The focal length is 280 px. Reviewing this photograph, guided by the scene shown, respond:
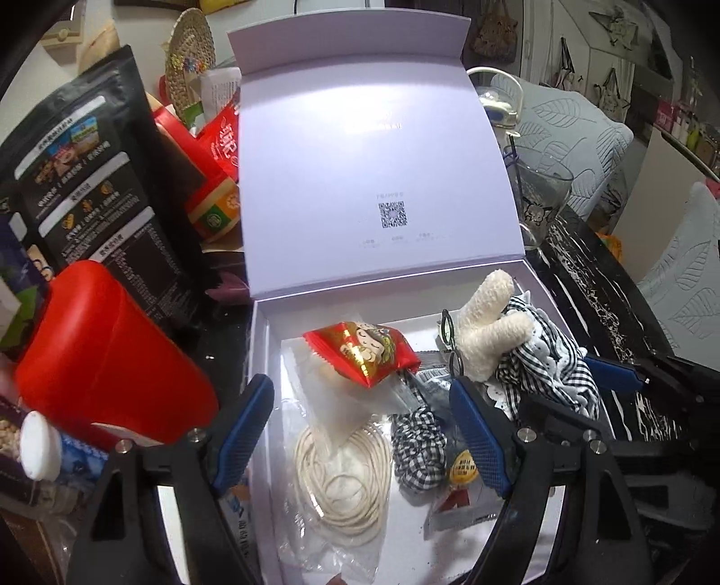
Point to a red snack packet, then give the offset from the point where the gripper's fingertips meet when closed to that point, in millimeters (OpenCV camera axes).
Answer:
(360, 351), offset (1, -12, 5)

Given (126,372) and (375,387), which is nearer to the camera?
(126,372)

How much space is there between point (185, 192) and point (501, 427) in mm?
235

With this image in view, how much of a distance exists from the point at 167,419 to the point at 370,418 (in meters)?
0.13

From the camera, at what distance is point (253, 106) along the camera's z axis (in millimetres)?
181

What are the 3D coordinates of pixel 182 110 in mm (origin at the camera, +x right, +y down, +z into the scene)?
(-267, -294, 277)

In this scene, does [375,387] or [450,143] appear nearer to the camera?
[375,387]

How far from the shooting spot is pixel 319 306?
20.6 centimetres

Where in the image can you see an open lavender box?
(263,360)

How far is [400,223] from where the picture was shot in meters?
0.19

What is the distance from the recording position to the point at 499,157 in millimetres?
189

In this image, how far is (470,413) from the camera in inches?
3.52

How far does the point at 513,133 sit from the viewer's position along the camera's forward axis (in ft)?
0.89

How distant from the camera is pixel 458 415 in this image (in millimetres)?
102

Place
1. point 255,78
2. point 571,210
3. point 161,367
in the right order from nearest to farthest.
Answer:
point 161,367 < point 255,78 < point 571,210

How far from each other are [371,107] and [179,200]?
6.69 inches

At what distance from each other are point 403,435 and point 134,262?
0.22 metres

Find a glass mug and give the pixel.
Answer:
[540,194]

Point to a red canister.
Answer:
[113, 365]

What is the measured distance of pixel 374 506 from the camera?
0.14 m

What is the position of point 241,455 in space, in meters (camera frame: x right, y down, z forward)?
(-0.038, 0.049, 0.075)

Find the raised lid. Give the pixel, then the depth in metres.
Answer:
(374, 180), 0.188 metres

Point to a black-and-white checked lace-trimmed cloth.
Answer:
[549, 360]
